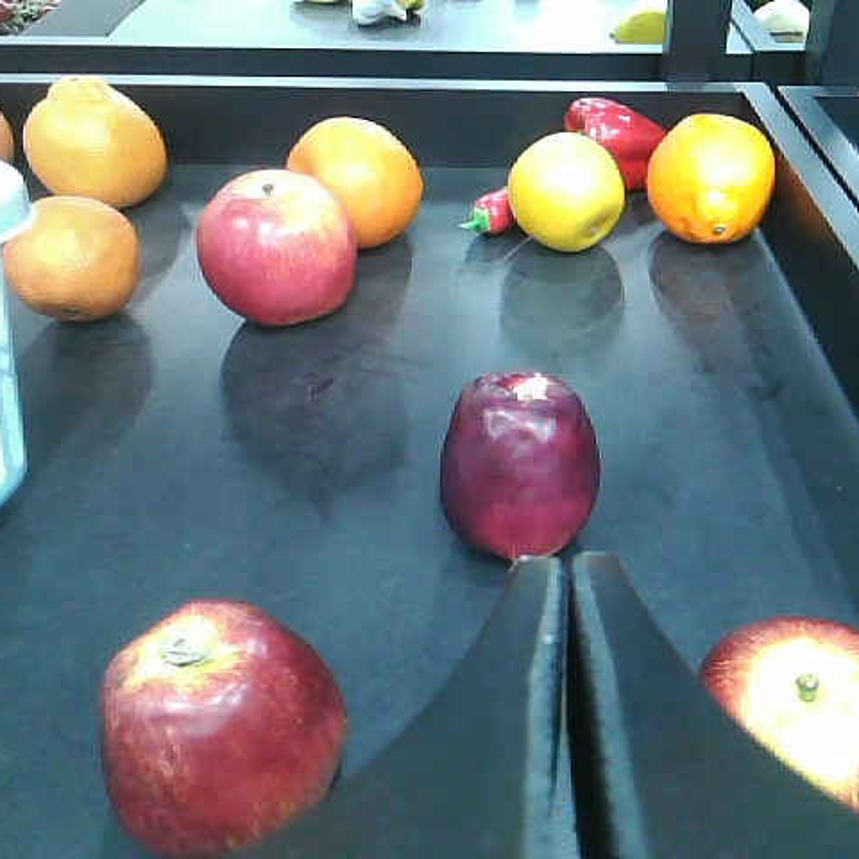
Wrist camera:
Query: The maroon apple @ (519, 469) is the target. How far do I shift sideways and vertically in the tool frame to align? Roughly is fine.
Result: left: 1 cm, then down: 9 cm
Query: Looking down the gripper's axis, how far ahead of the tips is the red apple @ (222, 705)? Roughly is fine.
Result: 12 cm
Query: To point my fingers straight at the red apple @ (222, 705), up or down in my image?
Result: down
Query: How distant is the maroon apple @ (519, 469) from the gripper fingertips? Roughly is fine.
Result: 26 cm
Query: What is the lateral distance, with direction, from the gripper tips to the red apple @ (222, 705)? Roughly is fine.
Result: left: 10 cm
